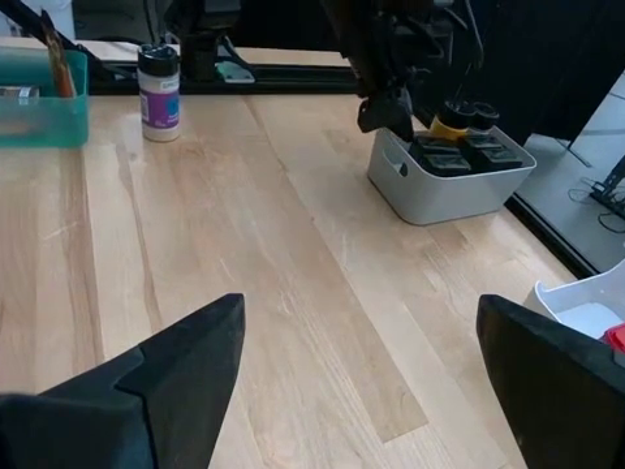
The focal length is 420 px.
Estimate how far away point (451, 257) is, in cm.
51.2
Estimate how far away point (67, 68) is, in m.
0.500
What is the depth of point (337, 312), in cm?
41.8
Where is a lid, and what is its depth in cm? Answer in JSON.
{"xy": [158, 63], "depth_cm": 48.7}
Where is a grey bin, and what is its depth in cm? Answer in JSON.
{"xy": [430, 199], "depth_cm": 50.9}
